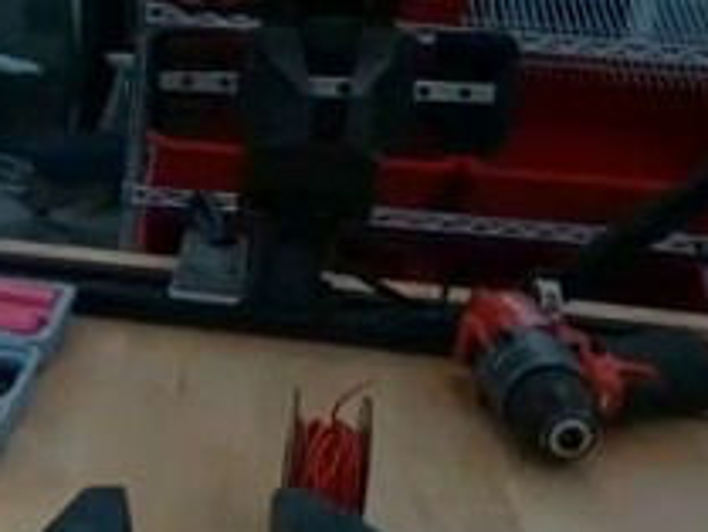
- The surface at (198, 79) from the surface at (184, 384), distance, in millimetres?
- about 180 millimetres
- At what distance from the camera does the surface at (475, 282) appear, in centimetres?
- about 223.9 centimetres
